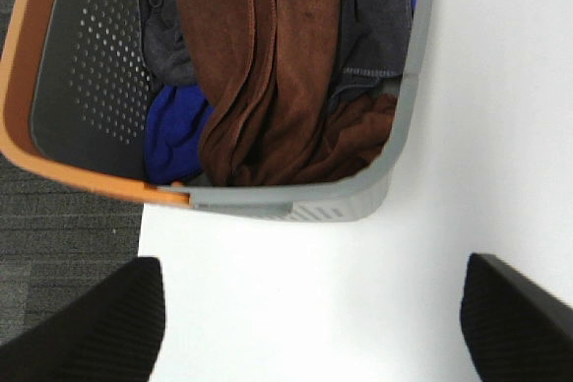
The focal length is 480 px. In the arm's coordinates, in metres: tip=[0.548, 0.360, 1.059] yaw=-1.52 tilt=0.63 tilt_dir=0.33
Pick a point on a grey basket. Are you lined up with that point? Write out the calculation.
Grey basket: pixel (394, 135)
Where the gripper would land, going straight down: (375, 283)
Offset right in the picture ~ 0.021 m
Offset up in the picture ~ 0.081 m
Picture right, in the arm's axes = (cos(yaw), sin(yaw)) = (cos(-1.52), sin(-1.52)) = (0.051, -0.999)
Picture up, in the arm's axes = (-sin(yaw), cos(yaw)) = (0.999, 0.051)
Move = offset right * picture right + offset up * picture up = 0.021 * (0.051, -0.999) + 0.081 * (0.999, 0.051) = (0.082, -0.017) m
New position = tip + move = (0.548, 0.360) + (0.082, -0.017) = (0.630, 0.343) m
Distance to move = sqrt(0.082**2 + (-0.017)**2) = 0.084 m
Lined up (within 0.02 m)? 0.084 >= 0.02, so no
